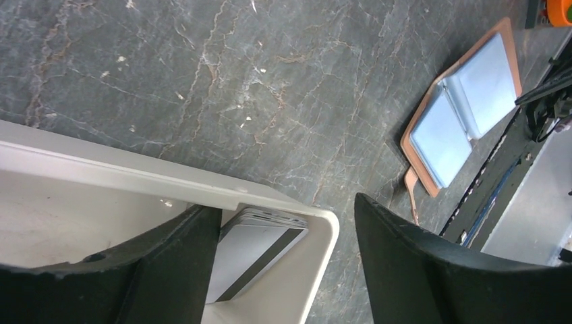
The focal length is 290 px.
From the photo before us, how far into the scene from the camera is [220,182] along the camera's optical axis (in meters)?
0.143

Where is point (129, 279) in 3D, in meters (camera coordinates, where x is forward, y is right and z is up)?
(0.062, -0.034, -0.025)

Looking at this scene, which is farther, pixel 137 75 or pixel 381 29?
pixel 381 29

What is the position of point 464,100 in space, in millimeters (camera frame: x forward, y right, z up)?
(285, 171, 62)

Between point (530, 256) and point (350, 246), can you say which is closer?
point (350, 246)

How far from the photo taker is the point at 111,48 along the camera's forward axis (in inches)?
5.49

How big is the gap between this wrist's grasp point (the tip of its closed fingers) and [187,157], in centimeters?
6.6

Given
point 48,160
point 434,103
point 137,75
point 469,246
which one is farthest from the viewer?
point 469,246

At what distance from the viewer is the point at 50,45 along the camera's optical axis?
128 millimetres

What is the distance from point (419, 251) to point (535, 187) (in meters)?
0.562

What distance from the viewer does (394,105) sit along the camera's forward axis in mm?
255

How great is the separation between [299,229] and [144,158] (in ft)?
0.284

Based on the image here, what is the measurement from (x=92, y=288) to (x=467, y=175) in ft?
1.298

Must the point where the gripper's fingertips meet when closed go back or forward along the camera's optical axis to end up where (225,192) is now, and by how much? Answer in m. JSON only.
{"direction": "back", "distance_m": 0.029}

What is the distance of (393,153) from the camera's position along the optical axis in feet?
0.889

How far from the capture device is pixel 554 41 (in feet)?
1.302

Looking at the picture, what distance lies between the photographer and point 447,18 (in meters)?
0.265

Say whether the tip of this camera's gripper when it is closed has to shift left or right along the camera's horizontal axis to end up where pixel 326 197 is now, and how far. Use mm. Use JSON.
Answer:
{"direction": "right", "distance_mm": 32}

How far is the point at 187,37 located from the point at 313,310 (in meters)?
0.243

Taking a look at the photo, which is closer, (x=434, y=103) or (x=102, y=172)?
(x=102, y=172)

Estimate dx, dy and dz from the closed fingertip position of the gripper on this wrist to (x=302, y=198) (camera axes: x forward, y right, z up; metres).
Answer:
(0.077, 0.011, -0.009)

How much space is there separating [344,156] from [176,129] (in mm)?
132

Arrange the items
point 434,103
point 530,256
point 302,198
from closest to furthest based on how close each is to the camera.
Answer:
point 302,198 < point 434,103 < point 530,256

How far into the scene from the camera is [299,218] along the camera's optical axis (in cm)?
15.5

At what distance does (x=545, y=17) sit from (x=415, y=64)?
0.735 feet

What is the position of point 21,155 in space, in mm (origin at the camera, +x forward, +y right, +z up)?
(78, -73, 2)

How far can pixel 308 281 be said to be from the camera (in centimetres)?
15.7
